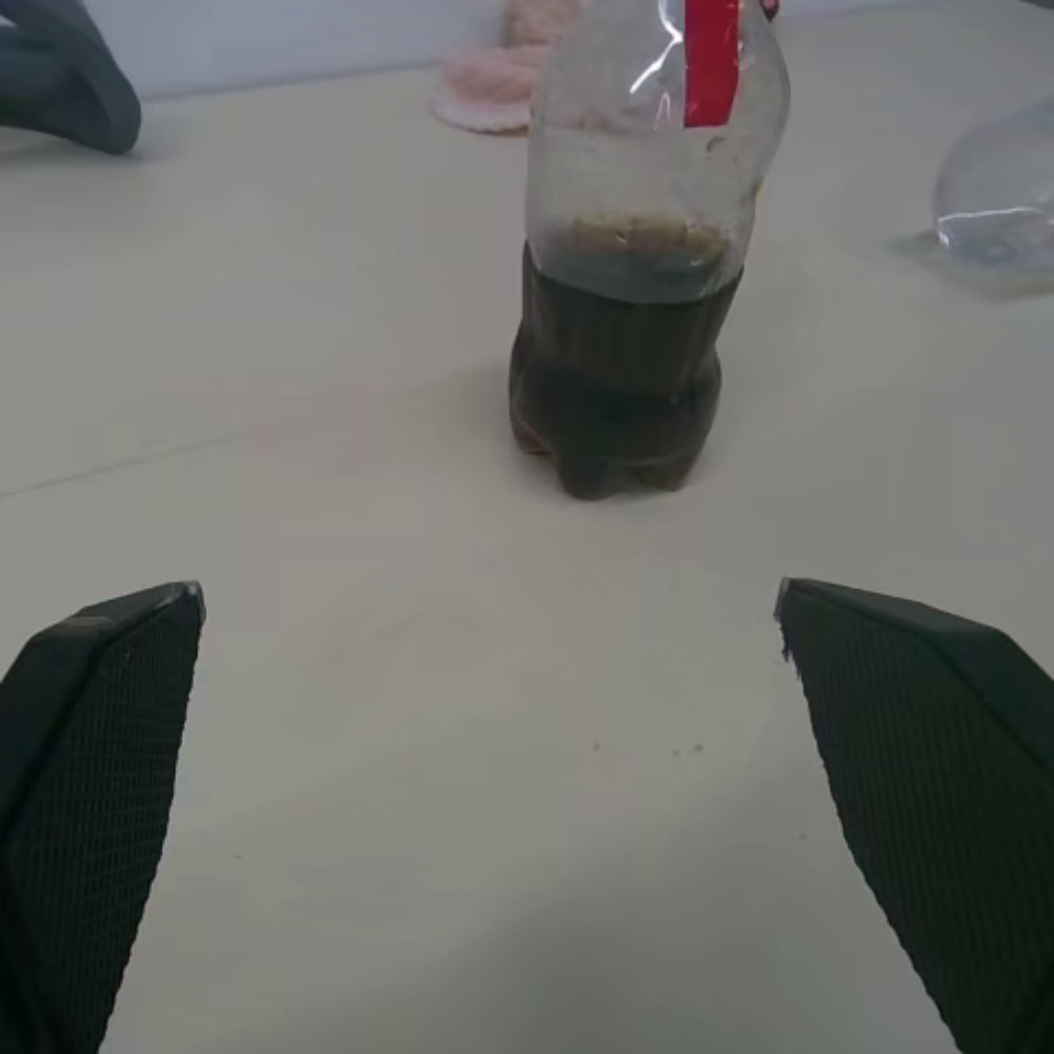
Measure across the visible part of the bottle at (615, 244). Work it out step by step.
Actual span ≈ 5.5 cm
Opposite edges: (528, 237), (743, 255)
Span in the image = sqrt((743 - 528)^2 + (255 - 237)^2) = 216 px
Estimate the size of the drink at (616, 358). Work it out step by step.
Actual span ≈ 5.9 cm
Opposite edges: (515, 346), (720, 372)
Span in the image = sqrt((720 - 515)^2 + (372 - 346)^2) = 207 px
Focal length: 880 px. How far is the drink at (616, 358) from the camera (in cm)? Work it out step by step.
Distance = focal length * actual span / span in the image = 880 * 5.9 / 207 = 25.1 cm
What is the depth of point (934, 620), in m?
0.080
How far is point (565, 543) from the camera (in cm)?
24.1
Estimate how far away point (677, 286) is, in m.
0.217
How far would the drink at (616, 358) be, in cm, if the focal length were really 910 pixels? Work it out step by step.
Distance = focal length * actual span / span in the image = 910 * 5.9 / 207 = 25.9 cm
